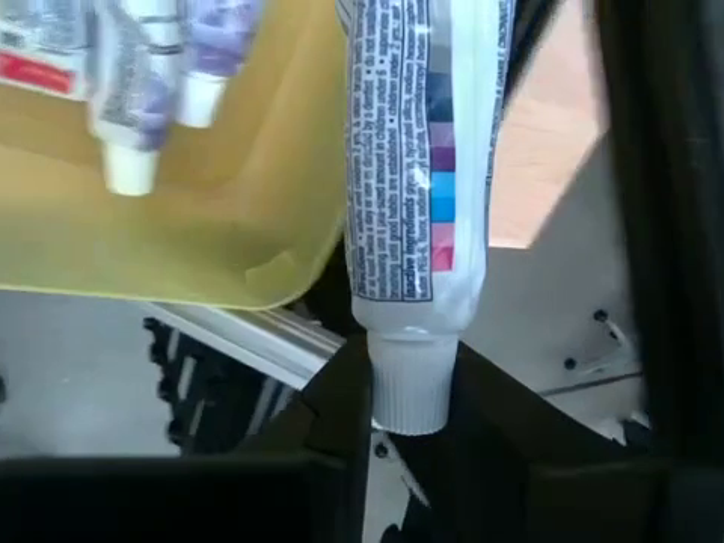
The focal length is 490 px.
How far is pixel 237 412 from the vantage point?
0.313 m

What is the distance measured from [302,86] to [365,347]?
135 mm

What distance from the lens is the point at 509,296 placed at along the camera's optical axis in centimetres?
217.3

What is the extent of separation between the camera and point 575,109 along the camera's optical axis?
0.946 feet

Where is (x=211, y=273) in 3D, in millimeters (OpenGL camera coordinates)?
(-52, -1, -169)

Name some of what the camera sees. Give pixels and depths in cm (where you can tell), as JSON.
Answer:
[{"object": "white tube", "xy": [414, 166], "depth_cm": 7.7}, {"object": "yellow tray", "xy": [56, 227]}]

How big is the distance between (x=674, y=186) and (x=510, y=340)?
2387 millimetres

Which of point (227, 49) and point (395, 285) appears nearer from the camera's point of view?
point (395, 285)

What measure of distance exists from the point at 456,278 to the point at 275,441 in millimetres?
38

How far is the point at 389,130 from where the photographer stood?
0.249 ft

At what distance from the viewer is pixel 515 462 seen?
0.062m

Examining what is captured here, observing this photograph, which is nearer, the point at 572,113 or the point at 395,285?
the point at 395,285

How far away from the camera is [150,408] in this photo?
1.552 meters

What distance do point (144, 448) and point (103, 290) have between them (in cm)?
175.2

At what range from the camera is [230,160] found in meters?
0.206

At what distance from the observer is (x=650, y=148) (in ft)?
0.369

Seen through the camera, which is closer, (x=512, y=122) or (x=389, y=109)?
(x=389, y=109)

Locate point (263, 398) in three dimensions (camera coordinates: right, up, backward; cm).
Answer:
(-6.1, -7.8, -29.9)
